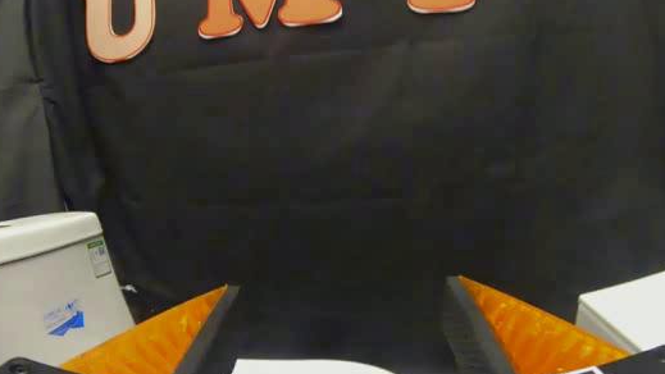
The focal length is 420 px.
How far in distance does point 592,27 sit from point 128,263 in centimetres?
162.3

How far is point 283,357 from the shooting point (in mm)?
1223

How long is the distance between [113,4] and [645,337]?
5.086ft

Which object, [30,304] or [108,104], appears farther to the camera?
[108,104]

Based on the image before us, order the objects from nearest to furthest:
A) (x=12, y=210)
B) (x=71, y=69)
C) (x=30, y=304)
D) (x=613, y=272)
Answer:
(x=30, y=304) < (x=613, y=272) < (x=12, y=210) < (x=71, y=69)

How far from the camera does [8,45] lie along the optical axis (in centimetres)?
106.9

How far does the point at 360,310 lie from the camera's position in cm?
112.5

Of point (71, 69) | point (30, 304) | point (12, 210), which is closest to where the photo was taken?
point (30, 304)

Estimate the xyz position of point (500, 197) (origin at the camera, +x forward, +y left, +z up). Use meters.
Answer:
(0.984, -0.413, -0.041)

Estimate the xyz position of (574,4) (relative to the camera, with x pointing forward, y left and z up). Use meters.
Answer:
(0.834, -0.617, 0.503)

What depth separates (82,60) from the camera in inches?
46.36

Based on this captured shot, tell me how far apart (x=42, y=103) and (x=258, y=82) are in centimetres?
84.4

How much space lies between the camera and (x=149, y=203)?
4.032 feet

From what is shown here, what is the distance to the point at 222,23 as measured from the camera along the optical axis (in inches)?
41.09

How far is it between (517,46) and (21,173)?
1531mm

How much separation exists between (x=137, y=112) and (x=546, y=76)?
1156 millimetres

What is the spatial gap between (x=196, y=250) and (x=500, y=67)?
1.030 meters

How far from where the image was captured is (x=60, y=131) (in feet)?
4.009

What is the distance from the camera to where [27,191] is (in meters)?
1.112

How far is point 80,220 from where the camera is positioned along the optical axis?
583 mm

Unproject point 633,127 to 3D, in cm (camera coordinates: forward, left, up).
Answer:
(86.0, -76.5, 14.0)

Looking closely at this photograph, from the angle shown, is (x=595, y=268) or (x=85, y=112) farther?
(x=85, y=112)

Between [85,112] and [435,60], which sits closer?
[435,60]
